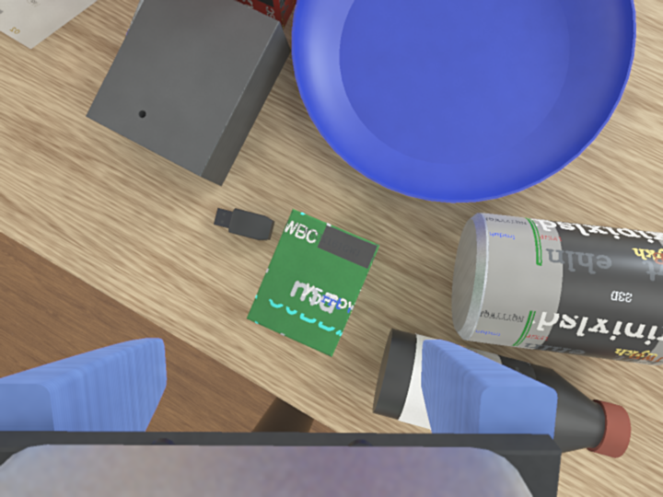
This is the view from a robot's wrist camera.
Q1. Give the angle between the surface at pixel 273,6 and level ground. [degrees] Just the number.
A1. 76

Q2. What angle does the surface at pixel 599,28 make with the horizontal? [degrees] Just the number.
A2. 34

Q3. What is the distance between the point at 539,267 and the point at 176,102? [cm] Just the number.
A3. 23

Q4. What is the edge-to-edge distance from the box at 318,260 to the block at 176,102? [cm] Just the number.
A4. 8

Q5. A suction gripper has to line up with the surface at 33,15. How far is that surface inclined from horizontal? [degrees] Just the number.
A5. 90

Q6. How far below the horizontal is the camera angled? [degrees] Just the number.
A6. 84

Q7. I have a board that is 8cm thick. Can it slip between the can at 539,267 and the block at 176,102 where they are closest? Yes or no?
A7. Yes

